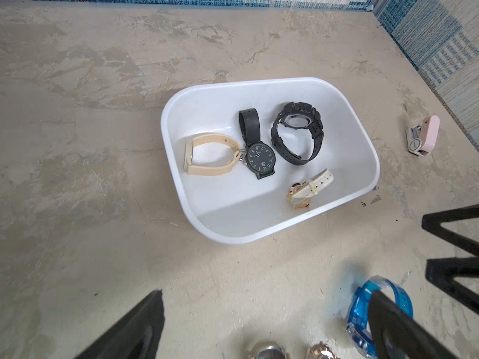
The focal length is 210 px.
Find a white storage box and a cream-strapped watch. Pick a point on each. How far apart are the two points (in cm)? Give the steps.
White storage box: pixel (236, 207), depth: about 25.1 cm
Cream-strapped watch: pixel (213, 137), depth: about 26.3 cm
Offset across the image: about 8.6 cm
Depth offset = 26.3 - 25.1 = 1.2 cm
Straight-line distance = sqrt(offset across the image^2 + depth offset^2) = sqrt(8.6^2 + 1.2^2) = 8.7 cm
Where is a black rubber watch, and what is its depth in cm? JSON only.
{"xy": [298, 115], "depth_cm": 28.8}
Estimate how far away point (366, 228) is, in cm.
30.1
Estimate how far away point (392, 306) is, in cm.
7.9
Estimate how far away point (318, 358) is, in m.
0.211
